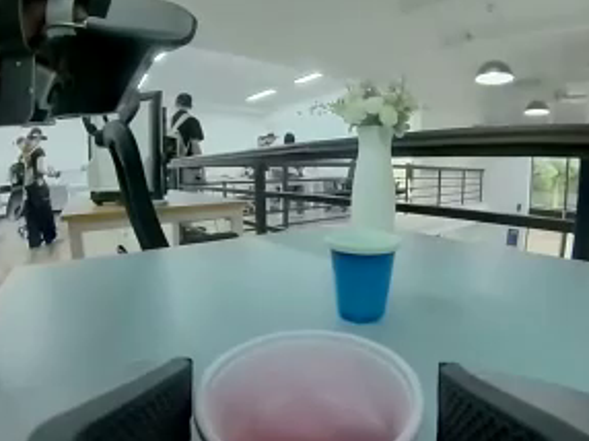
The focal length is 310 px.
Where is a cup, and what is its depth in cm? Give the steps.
Location: (363, 254)
Opposite edges: (334, 276), (390, 276)
Span in pixels = 390 - 334 = 56 px
Actual span ≈ 5.3 cm
Depth = focal length · actual span / span in pixels = 310 · 5.3 / 56 = 29.3 cm
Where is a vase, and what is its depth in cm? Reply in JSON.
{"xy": [373, 180], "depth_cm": 62.4}
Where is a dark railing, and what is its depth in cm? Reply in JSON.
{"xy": [573, 141], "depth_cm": 58.1}
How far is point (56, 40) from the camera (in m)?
0.172
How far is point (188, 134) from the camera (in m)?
2.922
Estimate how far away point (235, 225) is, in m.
1.469
